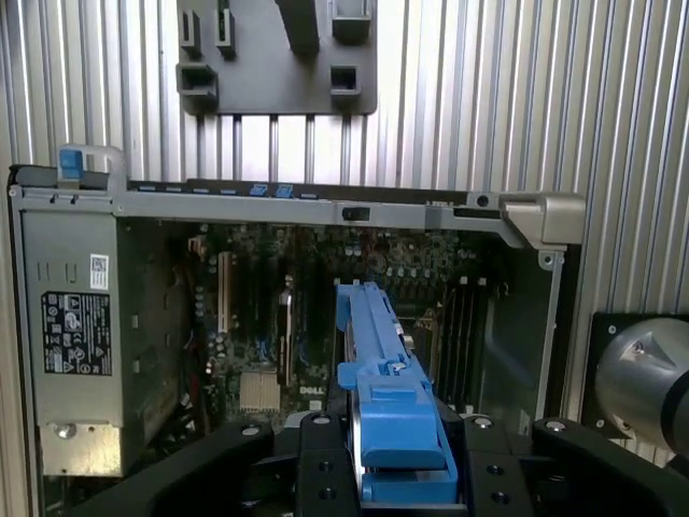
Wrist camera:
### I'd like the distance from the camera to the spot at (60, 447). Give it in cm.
It's 33.4cm away.

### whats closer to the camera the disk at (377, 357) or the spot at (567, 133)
The disk at (377, 357) is closest.

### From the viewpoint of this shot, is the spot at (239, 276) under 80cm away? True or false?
True.

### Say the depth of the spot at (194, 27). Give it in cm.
The spot at (194, 27) sits about 42.5cm away.

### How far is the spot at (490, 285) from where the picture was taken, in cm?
The camera is 47.0cm from the spot at (490, 285).

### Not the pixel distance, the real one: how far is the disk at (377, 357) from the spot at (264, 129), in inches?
Around 14.7in, point to point.

